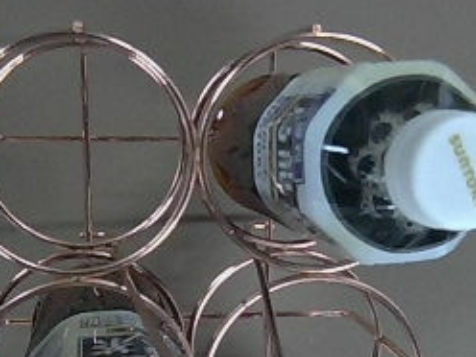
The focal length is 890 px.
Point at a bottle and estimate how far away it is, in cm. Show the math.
Pixel: (384, 160)
Edge pixels: (358, 64), (372, 263)
Span in pixels = √((372 − 358)² + (263 − 64)²) = 199 px
Actual span ≈ 6.5 cm
Depth = focal length × actual span / span in pixels = 890 × 6.5 / 199 = 29.1 cm
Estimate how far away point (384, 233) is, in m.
0.286
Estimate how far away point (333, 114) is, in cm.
28.7
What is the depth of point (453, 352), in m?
0.518
